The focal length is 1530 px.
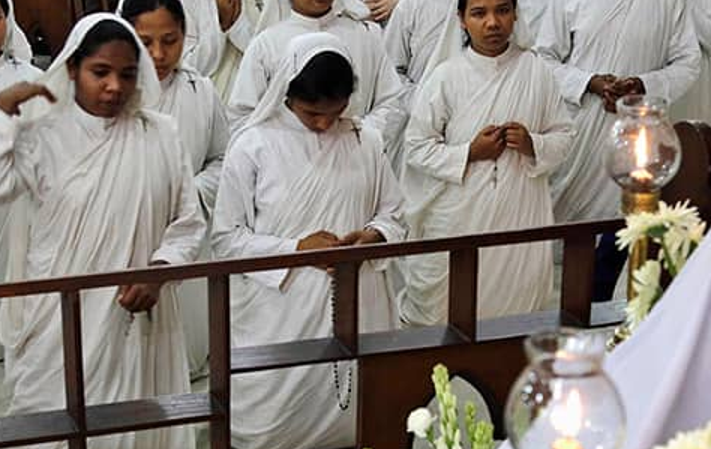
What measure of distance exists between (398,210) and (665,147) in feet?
9.11

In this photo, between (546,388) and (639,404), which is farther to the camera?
(639,404)

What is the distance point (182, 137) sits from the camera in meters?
5.71

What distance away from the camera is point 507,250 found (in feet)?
19.6

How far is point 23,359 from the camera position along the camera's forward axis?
15.9 feet

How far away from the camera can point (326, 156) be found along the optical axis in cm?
512

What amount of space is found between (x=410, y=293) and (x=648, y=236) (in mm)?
3749

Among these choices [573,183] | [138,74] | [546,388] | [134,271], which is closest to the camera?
[546,388]

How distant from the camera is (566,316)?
12.4ft

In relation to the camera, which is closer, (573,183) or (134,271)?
(134,271)

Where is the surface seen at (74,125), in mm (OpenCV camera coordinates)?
(-850, -298, 4673)

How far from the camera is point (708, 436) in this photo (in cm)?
167

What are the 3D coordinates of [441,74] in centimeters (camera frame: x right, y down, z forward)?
(33, -57, 584)

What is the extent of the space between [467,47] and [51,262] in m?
2.00

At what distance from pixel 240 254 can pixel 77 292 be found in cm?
166

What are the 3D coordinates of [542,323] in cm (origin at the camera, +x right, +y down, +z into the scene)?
(47, 25, 385)

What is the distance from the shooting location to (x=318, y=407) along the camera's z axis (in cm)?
520

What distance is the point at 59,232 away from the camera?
4706mm

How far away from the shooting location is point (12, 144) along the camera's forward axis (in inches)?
179

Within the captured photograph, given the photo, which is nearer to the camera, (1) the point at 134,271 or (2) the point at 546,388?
(2) the point at 546,388

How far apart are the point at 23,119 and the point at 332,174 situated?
1071mm

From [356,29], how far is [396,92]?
13.9 inches

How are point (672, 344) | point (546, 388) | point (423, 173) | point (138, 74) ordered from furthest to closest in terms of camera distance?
point (423, 173)
point (138, 74)
point (672, 344)
point (546, 388)
